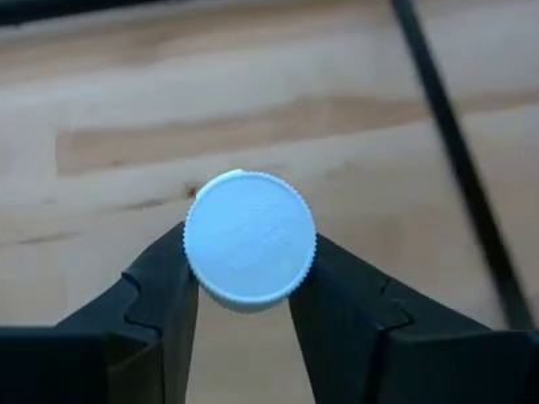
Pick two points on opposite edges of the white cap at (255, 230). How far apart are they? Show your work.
Actual size ~ 2.7 cm
Opposite edges: (201, 286), (295, 191)
Size in pixels = sqrt((295 - 201)**2 + (286 - 191)**2) = 134 px
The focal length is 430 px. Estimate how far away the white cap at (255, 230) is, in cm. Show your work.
Depth = focal length * actual size / size in pixels = 430 * 2.7 / 134 = 8.7 cm
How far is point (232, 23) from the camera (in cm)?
23.7
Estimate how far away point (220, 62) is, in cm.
22.9
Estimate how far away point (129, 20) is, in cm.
23.9
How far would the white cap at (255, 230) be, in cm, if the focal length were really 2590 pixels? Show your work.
Depth = focal length * actual size / size in pixels = 2590 * 2.7 / 134 = 52.2 cm
